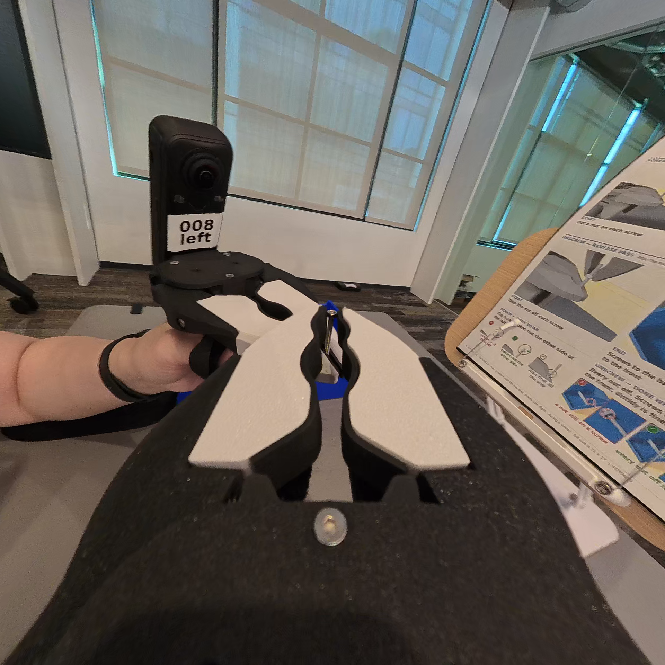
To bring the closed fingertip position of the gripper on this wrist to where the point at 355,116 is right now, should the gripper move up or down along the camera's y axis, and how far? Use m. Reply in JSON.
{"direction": "up", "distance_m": 2.021}

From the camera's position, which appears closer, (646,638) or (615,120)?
(646,638)

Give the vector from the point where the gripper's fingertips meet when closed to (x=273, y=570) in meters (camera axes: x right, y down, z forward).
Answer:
(-0.009, 0.047, -0.099)

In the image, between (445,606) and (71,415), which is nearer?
(445,606)

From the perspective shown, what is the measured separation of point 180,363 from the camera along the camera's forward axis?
0.203 meters

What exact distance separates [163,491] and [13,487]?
0.387 m

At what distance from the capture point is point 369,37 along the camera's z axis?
2.372 metres

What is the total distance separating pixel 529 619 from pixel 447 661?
0.53 inches

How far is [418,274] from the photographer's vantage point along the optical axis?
3654 mm

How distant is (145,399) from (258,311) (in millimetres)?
198

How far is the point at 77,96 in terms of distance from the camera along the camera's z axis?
1878 mm

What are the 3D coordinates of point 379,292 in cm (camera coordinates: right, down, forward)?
(57.9, -49.3, 347.0)

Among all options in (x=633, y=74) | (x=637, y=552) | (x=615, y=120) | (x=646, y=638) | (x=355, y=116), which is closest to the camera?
(x=646, y=638)

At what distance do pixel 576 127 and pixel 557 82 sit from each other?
0.726 meters

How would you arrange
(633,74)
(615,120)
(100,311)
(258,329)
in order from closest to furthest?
1. (258,329)
2. (100,311)
3. (633,74)
4. (615,120)

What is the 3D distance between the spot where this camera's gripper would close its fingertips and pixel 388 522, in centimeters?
10.4

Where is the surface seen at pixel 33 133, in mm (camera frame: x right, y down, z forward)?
(-1123, -748, 1047)

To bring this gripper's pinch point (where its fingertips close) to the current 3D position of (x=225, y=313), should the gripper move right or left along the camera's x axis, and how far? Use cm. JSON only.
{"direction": "left", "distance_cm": 5.9}

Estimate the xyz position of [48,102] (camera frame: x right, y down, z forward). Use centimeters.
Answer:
(-166.2, -134.8, 163.1)

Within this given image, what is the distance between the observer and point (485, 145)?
110.04 inches

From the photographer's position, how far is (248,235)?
2.707 metres

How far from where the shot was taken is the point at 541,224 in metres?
4.183

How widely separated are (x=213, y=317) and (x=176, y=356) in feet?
0.236

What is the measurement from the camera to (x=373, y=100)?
2.614 metres

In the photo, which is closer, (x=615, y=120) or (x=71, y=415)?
(x=71, y=415)

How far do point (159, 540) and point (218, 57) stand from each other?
3045mm

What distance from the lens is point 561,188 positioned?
398.3 centimetres
